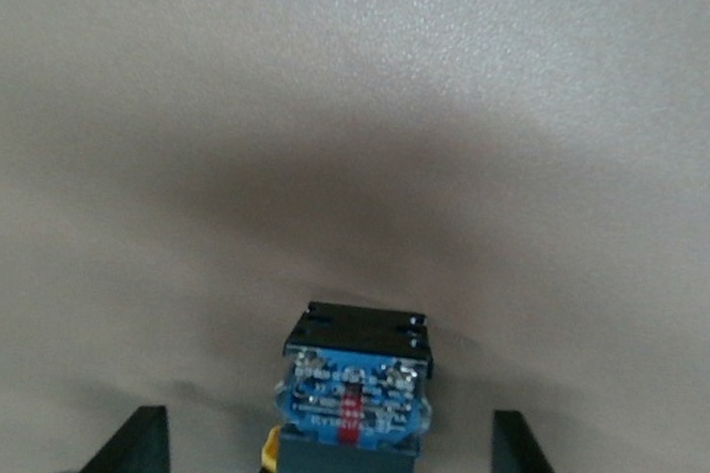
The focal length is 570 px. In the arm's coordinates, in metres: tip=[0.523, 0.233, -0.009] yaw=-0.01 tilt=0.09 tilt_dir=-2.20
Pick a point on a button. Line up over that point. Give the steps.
Button: pixel (348, 415)
Going straight down, the gripper lands at: (336, 425)
Gap right in the picture ~ 0.007 m
Gap up in the picture ~ 0.022 m
Picture right, in the arm's axes = (cos(yaw), sin(yaw)) = (cos(-0.01), sin(-0.01)) = (1.000, -0.010)
Picture up, in the arm's axes = (-sin(yaw), cos(yaw)) = (0.010, 1.000)
Move = gap right * picture right + gap up * picture up = 0.007 * (1.000, -0.010) + 0.022 * (0.010, 1.000) = (0.007, 0.022) m
Goal = tip + move = (0.523, 0.233) + (0.007, 0.022) = (0.530, 0.255) m
Distance to move = sqrt(0.007**2 + 0.022**2) = 0.023 m
Lined up already (within 0.02 m)? 0.023 >= 0.02, so no
